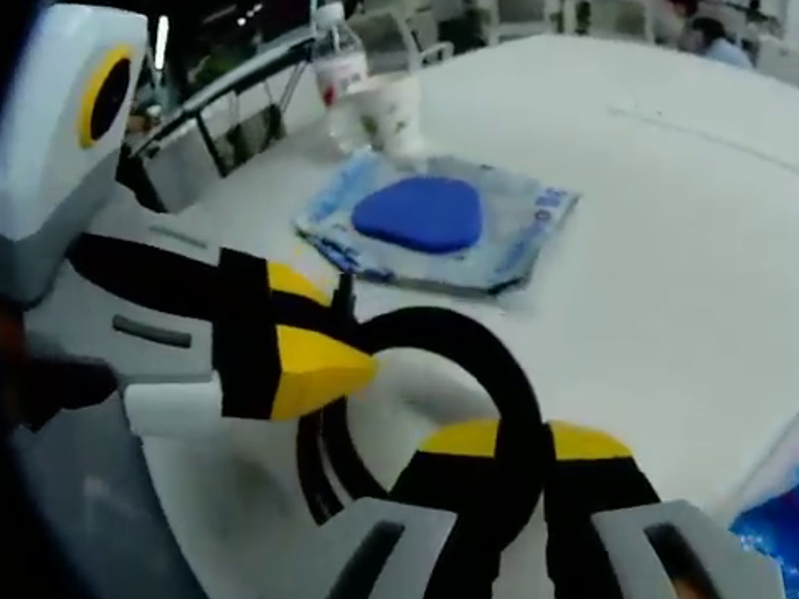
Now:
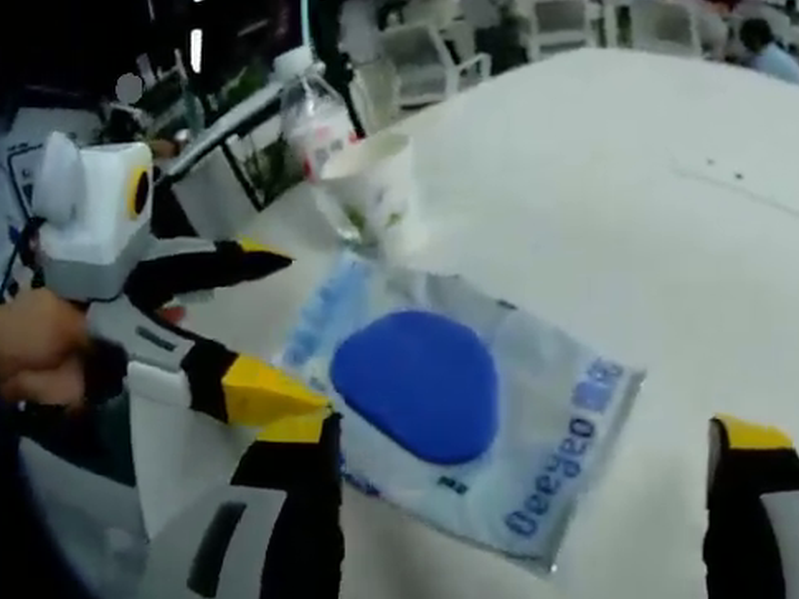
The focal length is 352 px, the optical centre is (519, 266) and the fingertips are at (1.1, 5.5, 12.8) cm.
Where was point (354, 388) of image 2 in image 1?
[371, 223]
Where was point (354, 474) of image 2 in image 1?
[373, 268]
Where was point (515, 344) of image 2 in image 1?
[493, 186]
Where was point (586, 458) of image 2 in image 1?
[547, 227]
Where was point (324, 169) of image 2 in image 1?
[349, 89]
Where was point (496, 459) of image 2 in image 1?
[481, 244]
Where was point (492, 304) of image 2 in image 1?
[477, 167]
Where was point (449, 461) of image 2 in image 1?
[447, 248]
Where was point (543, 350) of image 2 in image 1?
[513, 187]
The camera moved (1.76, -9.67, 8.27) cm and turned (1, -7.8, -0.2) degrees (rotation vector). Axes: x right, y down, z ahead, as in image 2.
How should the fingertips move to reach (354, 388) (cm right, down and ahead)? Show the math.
Match in image 1: (371, 223)
Lens distortion: too large to triangulate
Estimated depth ≈ 17.2 cm
Right of the camera ≈ -9.2 cm
Down from the camera ≈ 6.8 cm
Offset = (right, down, depth) - fingertips = (-9.2, 6.8, 17.2) - (1.1, 5.5, 12.8) = (-10.3, 1.3, 4.4) cm
Between the fingers? no
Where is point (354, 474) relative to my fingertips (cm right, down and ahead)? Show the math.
Match in image 1: (373, 268)
Lens distortion: too large to triangulate
Estimated depth ≈ 13.9 cm
Right of the camera ≈ -8.3 cm
Down from the camera ≈ 10.4 cm
Offset = (right, down, depth) - fingertips = (-8.3, 10.4, 13.9) - (1.1, 5.5, 12.8) = (-9.4, 4.9, 1.1) cm
Between the fingers? no
